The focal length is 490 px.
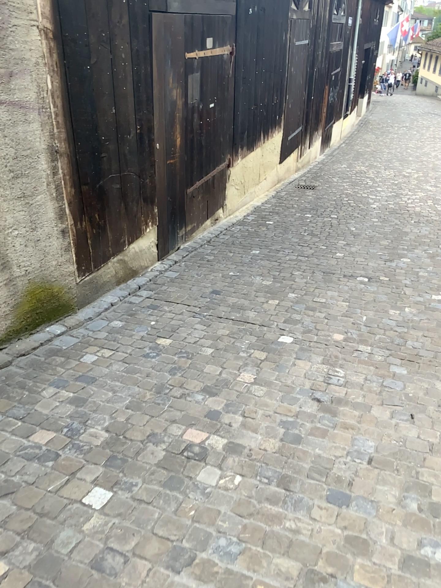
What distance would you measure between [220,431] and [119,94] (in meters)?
2.56

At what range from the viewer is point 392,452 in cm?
223

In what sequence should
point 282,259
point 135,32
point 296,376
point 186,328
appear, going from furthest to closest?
point 282,259, point 135,32, point 186,328, point 296,376

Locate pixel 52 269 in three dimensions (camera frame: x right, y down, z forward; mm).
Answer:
(-1096, -124, 3221)

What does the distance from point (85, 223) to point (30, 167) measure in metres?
0.65

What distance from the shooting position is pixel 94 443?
2230 mm

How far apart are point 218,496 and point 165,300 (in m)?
2.14

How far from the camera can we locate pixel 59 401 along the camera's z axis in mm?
2541

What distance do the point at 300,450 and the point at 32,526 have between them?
1.15m

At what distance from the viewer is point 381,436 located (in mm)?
2338

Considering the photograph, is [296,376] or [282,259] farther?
[282,259]

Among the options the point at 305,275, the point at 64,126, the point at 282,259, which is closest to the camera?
the point at 64,126

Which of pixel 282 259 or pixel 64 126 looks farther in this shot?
pixel 282 259

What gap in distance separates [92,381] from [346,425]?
1393 millimetres

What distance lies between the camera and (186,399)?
261 cm

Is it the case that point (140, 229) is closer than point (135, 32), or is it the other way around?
point (135, 32)

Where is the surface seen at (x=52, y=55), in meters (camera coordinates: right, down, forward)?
(-0.98, -1.36, 2.87)

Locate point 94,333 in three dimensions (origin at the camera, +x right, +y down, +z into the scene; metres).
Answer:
(-0.85, 0.31, 3.33)

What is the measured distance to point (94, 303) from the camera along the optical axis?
380cm

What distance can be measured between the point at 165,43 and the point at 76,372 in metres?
2.78

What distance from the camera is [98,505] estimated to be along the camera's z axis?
1.88 meters

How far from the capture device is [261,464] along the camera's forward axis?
2145 mm

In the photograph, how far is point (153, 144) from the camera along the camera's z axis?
4.29 meters
